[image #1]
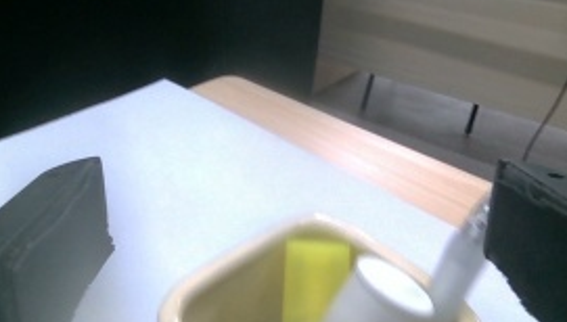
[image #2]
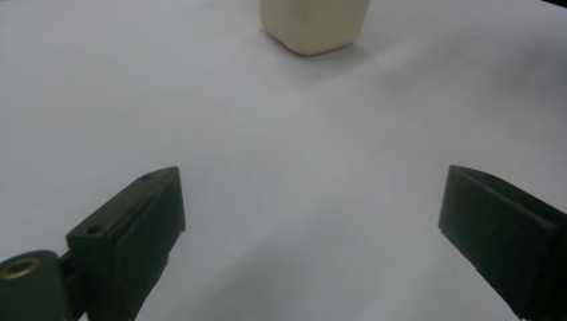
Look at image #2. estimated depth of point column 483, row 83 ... 0.265m
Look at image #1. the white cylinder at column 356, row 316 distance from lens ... 0.131m
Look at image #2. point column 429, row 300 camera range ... 0.136m
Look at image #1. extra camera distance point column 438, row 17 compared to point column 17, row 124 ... 0.680m
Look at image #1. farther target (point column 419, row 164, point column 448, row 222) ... point column 419, row 164
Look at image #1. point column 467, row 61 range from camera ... 1.353m
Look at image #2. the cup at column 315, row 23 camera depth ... 0.235m
